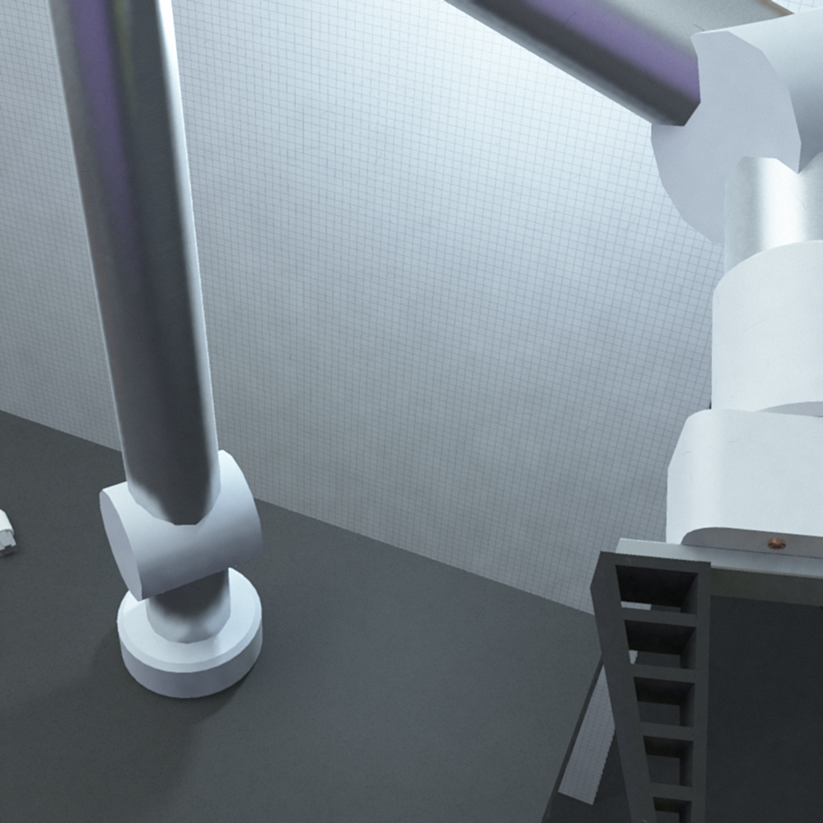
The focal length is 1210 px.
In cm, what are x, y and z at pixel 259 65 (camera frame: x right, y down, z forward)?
(-13.6, -31.1, 108.7)

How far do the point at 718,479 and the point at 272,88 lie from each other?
85.7cm

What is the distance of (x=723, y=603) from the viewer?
185.5cm

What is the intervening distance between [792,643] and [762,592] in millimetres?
1563

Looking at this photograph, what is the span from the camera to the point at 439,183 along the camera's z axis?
1.090 metres

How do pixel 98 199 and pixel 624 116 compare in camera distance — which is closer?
pixel 98 199

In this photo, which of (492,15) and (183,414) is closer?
(492,15)

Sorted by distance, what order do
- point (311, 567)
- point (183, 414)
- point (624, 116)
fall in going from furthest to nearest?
point (624, 116) > point (311, 567) > point (183, 414)

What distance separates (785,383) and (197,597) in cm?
48.9

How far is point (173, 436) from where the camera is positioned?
66.6 cm

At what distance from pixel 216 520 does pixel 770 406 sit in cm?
43.8

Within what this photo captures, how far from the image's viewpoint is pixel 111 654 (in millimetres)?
807

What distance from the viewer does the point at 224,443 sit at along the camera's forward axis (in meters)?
1.426

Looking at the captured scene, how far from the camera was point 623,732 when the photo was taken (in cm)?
32.1

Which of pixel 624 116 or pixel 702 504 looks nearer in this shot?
pixel 702 504

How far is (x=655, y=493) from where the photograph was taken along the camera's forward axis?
1.215 meters

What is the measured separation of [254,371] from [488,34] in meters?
0.495

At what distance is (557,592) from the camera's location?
1.360m

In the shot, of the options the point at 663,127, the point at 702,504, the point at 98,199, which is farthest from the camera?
the point at 98,199

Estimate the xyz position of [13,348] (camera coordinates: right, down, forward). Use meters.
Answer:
(-0.483, -0.076, 1.470)

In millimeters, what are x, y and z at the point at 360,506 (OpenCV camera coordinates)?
(-60, 110, 1402)

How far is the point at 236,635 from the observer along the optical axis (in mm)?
781

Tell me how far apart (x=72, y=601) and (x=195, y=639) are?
11.7cm
